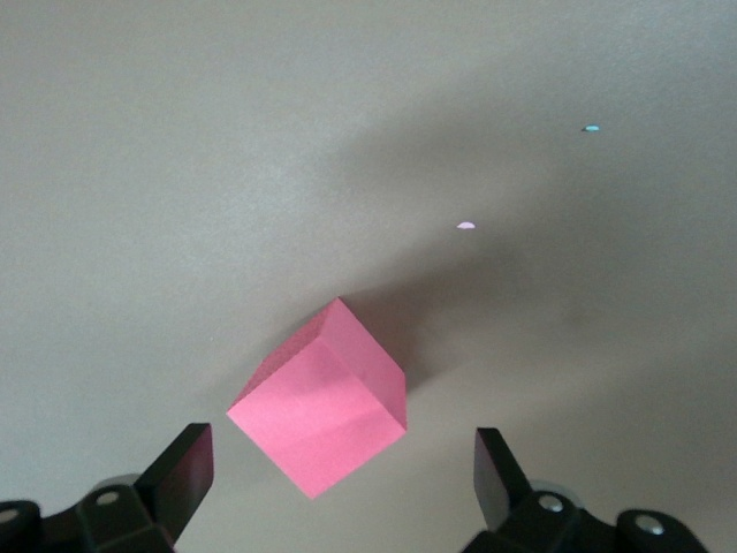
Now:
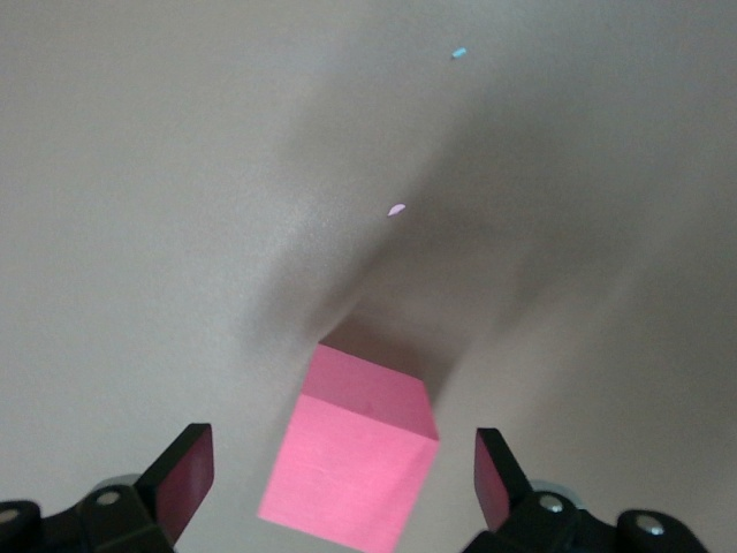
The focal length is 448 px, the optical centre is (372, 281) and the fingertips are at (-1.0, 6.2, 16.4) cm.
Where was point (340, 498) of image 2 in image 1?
[301, 433]
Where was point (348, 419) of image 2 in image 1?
[345, 376]
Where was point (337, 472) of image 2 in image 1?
[312, 413]
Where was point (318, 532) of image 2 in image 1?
[268, 451]
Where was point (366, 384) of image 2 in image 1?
[366, 353]
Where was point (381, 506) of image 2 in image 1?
[330, 456]
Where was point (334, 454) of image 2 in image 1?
[318, 397]
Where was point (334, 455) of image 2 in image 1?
[317, 398]
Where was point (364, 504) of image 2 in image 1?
[318, 447]
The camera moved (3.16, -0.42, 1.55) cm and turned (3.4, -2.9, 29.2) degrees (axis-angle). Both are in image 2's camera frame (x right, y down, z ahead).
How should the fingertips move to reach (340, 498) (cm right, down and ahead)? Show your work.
Match in image 1: (301, 433)
Lens distortion: small
With the camera's turn undone = (301, 433) rotated by (-3.4, 2.9, -29.2) degrees = (413, 472)
Parallax in x = 413 - 340 = 73 px
Pixels from centre = 413 - 372 = 41 px
Depth = (focal length * move right - pixels from centre * move ahead) / parallax = (448 * 3.16 - 41 * 1.55) / 73 = (1415.68 - 63.55) / 73 = 1352.13 / 73 = 18.5 cm
Right of the camera = (x - centre x) * depth / focal length = (340 - 372) * 18.5 / 448 = -1.3 cm
Down from the camera = (y - centre y) * depth / focal length = (498 - 281) * 18.5 / 448 = 9.0 cm
Offset = (right, down, depth) - fingertips = (-1.3, 9.0, 18.5) - (-1.0, 6.2, 16.4) = (-0.3, 2.8, 2.1) cm
Would closing now pinch that exact spot? no
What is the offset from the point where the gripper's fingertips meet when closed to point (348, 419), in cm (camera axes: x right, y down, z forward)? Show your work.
Match in image 1: (345, 376)
Lens distortion: small
With the camera's turn undone = (345, 376) rotated by (-3.4, 2.9, -29.2) degrees = (424, 399)
Parallax in x = 424 - 348 = 76 px
Pixels from centre = 424 - 372 = 52 px
Depth = (focal length * move right - pixels from centre * move ahead) / parallax = (448 * 3.16 - 52 * 1.55) / 76 = (1415.68 - 80.6) / 76 = 1335.08 / 76 = 17.6 cm
Right of the camera = (x - centre x) * depth / focal length = (348 - 372) * 17.6 / 448 = -0.9 cm
Down from the camera = (y - centre y) * depth / focal length = (419 - 281) * 17.6 / 448 = 5.4 cm
Offset = (right, down, depth) - fingertips = (-0.9, 5.4, 17.6) - (-1.0, 6.2, 16.4) = (0.1, -0.8, 1.2) cm
Would closing now pinch that exact spot? maybe
